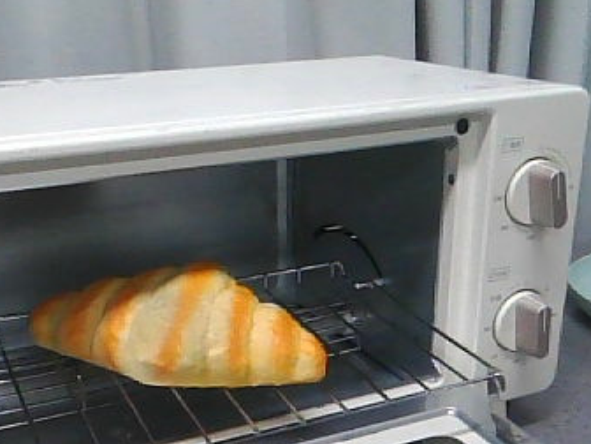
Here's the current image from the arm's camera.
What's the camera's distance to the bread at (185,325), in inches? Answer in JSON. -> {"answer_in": 15.9}
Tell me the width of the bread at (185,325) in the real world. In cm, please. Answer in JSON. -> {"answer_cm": 5.8}
